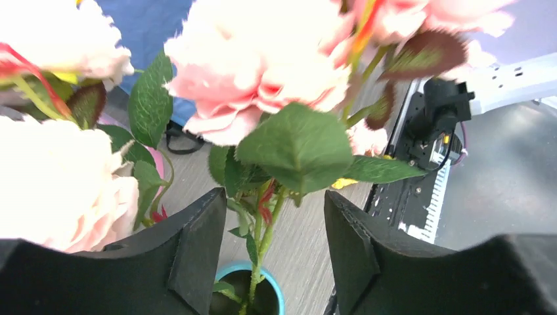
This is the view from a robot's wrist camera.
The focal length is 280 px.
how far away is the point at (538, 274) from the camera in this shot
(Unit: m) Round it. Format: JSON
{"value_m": 0.03}
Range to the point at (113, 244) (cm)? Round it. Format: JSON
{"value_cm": 7}
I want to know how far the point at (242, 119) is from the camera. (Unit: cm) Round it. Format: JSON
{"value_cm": 9}
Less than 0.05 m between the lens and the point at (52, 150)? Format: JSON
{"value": false}
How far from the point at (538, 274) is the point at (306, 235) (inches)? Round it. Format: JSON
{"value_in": 18}
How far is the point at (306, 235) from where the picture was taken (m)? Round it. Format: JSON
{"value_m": 0.48}
